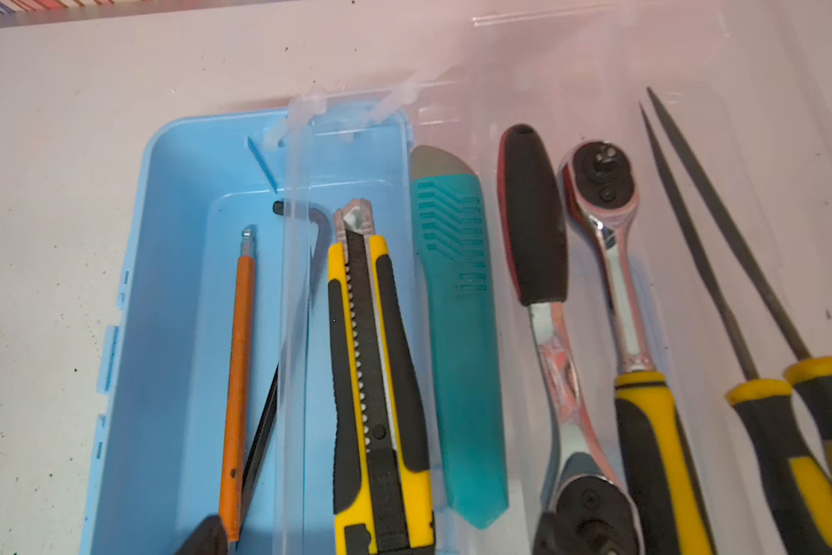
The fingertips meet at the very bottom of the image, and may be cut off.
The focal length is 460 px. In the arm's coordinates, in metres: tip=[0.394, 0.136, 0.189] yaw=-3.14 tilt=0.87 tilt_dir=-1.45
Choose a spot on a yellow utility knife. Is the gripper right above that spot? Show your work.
Yellow utility knife: at (379, 410)
Spot straight below the gripper: (398, 513)
Offset right in the picture ≈ -0.008 m
Offset up in the picture ≈ 0.035 m
Picture right, in the arm's axes = (cos(yaw), sin(yaw)) = (cos(-3.14), sin(-3.14)) = (-1.000, -0.002)
Picture up, in the arm's axes = (-sin(yaw), cos(yaw)) = (0.002, -1.000)
Move = offset right * picture right + offset up * picture up = -0.008 * (-1.000, -0.002) + 0.035 * (0.002, -1.000) = (0.008, -0.035) m
Goal = tip + move = (0.394, 0.136) + (0.008, -0.035) = (0.402, 0.101) m
Length of the move = sqrt(0.008^2 + (-0.035)^2) = 0.036 m
Lined up (within 0.02 m)? 0.036 >= 0.02, so no
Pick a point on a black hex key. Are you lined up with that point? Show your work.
Black hex key: at (263, 436)
Spot straight below the gripper: (398, 513)
Offset right in the picture ≈ -0.086 m
Offset up in the picture ≈ 0.033 m
Picture right, in the arm's axes = (cos(yaw), sin(yaw)) = (cos(-3.14), sin(-3.14)) = (-1.000, -0.002)
Picture up, in the arm's axes = (-sin(yaw), cos(yaw)) = (0.002, -1.000)
Move = offset right * picture right + offset up * picture up = -0.086 * (-1.000, -0.002) + 0.033 * (0.002, -1.000) = (0.086, -0.033) m
Goal = tip + move = (0.394, 0.136) + (0.086, -0.033) = (0.480, 0.103) m
Length of the move = sqrt(0.086^2 + (-0.033)^2) = 0.092 m
Lined up (within 0.02 m)? 0.092 >= 0.02, so no
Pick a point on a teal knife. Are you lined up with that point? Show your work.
Teal knife: at (458, 332)
Spot straight below the gripper: (398, 513)
Offset right in the picture ≈ 0.026 m
Offset up in the picture ≈ 0.065 m
Picture right, in the arm's axes = (cos(yaw), sin(yaw)) = (cos(-3.14), sin(-3.14)) = (-1.000, -0.002)
Picture up, in the arm's axes = (-sin(yaw), cos(yaw)) = (0.002, -1.000)
Move = offset right * picture right + offset up * picture up = 0.026 * (-1.000, -0.002) + 0.065 * (0.002, -1.000) = (-0.026, -0.065) m
Goal = tip + move = (0.394, 0.136) + (-0.026, -0.065) = (0.368, 0.071) m
Length of the move = sqrt((-0.026)^2 + (-0.065)^2) = 0.070 m
Lined up (within 0.02 m)? 0.070 >= 0.02, so no
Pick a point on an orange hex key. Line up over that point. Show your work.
Orange hex key: at (239, 366)
Spot straight below the gripper: (398, 513)
Offset right in the picture ≈ -0.103 m
Offset up in the picture ≈ 0.071 m
Picture right, in the arm's axes = (cos(yaw), sin(yaw)) = (cos(-3.14), sin(-3.14)) = (-1.000, -0.002)
Picture up, in the arm's axes = (-sin(yaw), cos(yaw)) = (0.002, -1.000)
Move = offset right * picture right + offset up * picture up = -0.103 * (-1.000, -0.002) + 0.071 * (0.002, -1.000) = (0.103, -0.071) m
Goal = tip + move = (0.394, 0.136) + (0.103, -0.071) = (0.497, 0.065) m
Length of the move = sqrt(0.103^2 + (-0.071)^2) = 0.125 m
Lined up before moving (within 0.02 m)? 0.125 >= 0.02, so no
